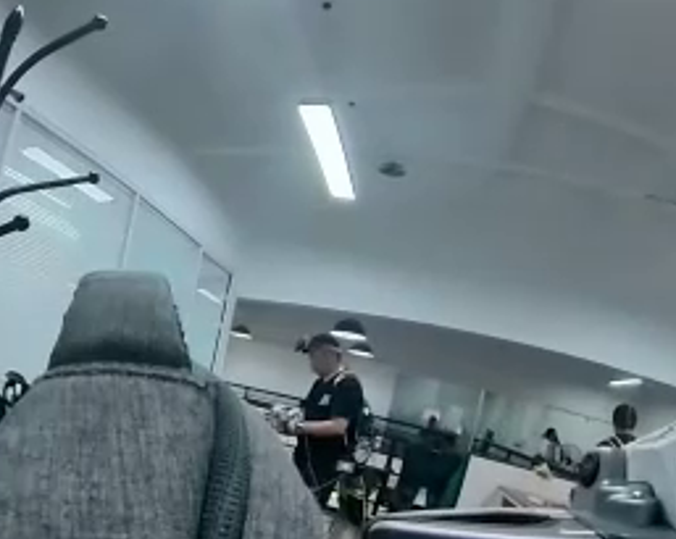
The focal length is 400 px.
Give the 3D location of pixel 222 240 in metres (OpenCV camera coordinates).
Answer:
(-1.098, -0.317, 3.955)

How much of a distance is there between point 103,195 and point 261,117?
4.445 feet

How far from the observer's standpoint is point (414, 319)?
167.92 inches

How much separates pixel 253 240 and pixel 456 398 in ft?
9.86

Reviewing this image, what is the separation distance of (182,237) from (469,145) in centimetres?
228.0

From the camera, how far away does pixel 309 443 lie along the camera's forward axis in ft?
6.94

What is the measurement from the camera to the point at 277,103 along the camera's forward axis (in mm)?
2977

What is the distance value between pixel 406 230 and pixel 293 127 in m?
1.68

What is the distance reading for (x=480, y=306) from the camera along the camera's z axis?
4.22m

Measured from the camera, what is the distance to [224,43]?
2.52m

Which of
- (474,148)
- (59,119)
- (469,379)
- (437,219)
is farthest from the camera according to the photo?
(469,379)

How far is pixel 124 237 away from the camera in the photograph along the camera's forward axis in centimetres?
243.9

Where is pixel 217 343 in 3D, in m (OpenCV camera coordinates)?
(-1.219, 0.736, 4.026)

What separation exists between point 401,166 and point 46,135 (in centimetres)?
218.5

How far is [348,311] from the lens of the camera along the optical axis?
170.46 inches

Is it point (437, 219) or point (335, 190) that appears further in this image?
point (437, 219)

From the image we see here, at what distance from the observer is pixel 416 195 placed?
12.701ft

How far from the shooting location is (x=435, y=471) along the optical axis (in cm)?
322.5

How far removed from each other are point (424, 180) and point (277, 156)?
1.21 m

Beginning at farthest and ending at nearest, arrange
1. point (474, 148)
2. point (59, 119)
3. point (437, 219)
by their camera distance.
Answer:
point (437, 219)
point (474, 148)
point (59, 119)

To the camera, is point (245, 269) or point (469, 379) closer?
point (245, 269)

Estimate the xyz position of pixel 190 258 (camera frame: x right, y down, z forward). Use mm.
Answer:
(-1222, -134, 3355)

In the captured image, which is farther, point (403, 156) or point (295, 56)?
point (403, 156)
